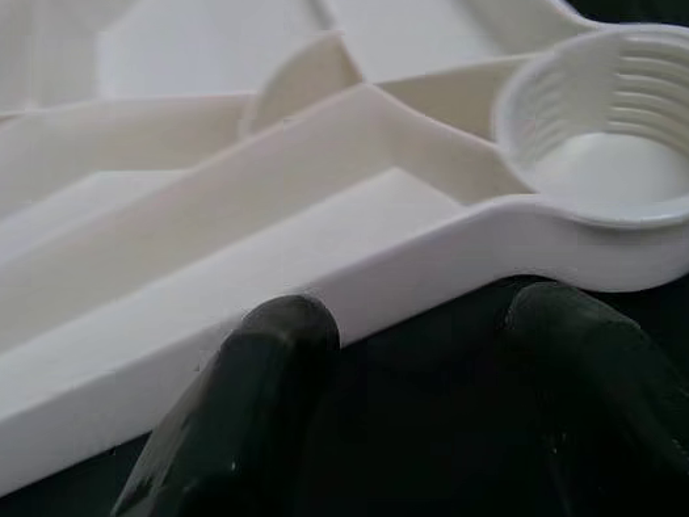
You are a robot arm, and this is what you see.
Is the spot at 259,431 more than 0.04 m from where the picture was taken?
Yes.

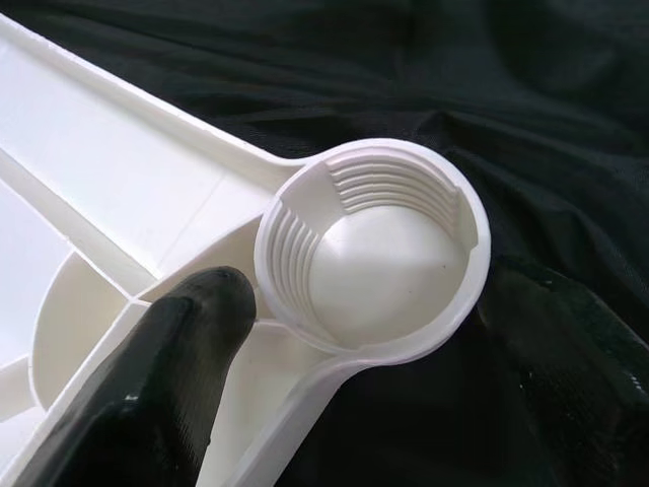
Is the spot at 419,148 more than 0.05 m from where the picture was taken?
Yes.

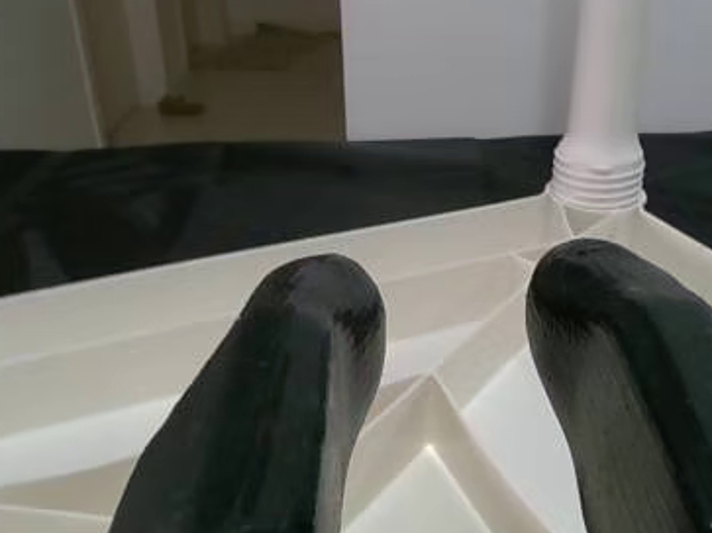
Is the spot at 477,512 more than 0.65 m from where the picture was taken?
No.

